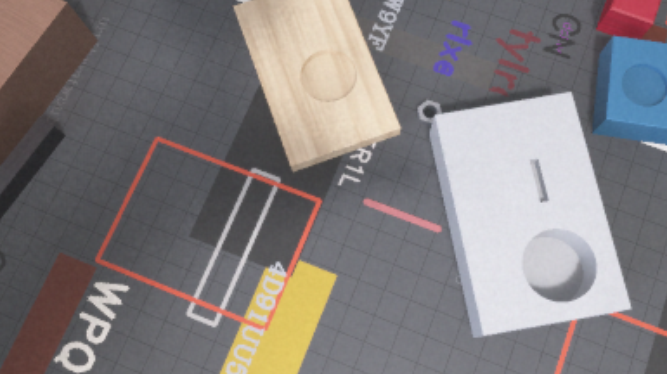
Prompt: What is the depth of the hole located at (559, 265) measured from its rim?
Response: 2 centimetres

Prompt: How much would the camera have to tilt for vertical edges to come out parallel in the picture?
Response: 74°

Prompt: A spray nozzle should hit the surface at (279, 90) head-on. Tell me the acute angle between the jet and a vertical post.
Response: 0°

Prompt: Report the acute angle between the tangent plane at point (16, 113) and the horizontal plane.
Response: 90°

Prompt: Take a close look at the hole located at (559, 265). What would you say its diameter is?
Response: 4 centimetres

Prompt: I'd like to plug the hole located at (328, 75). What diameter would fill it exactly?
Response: 3 centimetres

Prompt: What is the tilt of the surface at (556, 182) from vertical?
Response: 90°

